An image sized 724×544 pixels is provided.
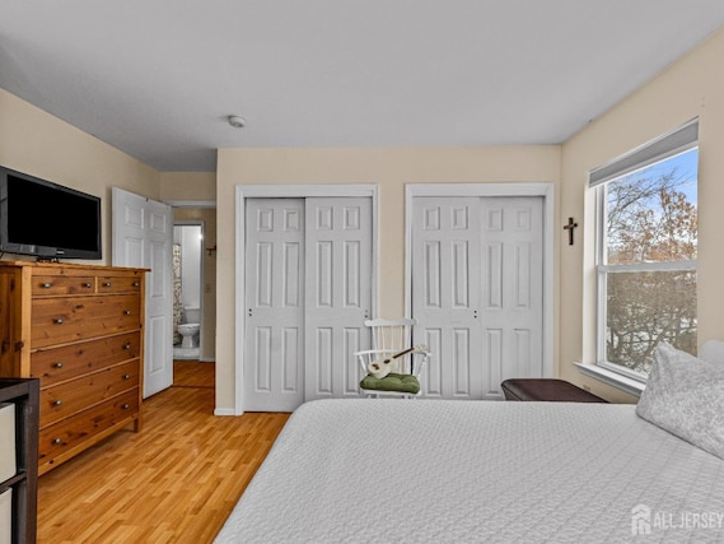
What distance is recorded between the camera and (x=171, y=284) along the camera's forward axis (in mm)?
4713

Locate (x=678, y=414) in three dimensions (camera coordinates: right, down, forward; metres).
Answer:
(1.14, 0.51, 1.51)

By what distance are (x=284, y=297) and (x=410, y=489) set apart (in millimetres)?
2911

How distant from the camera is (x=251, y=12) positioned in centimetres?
186

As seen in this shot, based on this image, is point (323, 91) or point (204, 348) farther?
point (204, 348)

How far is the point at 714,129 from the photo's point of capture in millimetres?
2039

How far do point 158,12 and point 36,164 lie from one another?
1843 mm

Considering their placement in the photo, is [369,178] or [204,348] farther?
[204,348]

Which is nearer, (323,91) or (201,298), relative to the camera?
(323,91)

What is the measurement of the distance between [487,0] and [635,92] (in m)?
1.47

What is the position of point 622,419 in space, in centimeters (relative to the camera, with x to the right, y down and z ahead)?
(106, 60, 170)

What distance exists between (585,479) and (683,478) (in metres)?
0.28

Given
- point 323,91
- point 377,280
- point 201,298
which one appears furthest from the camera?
point 201,298

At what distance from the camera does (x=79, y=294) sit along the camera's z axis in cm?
265

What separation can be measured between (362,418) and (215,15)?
6.19 feet

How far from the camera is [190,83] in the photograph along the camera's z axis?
2.54 meters

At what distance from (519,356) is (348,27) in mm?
3041

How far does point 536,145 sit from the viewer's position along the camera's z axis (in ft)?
12.1

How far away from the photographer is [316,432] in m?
1.55

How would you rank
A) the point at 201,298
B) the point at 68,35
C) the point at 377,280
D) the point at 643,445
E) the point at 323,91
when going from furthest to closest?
the point at 201,298 → the point at 377,280 → the point at 323,91 → the point at 68,35 → the point at 643,445

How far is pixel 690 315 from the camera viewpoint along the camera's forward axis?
91.6 inches

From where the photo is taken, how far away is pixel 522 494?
1088 millimetres

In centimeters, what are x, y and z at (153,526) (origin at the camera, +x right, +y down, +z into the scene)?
(-103, 125, 204)
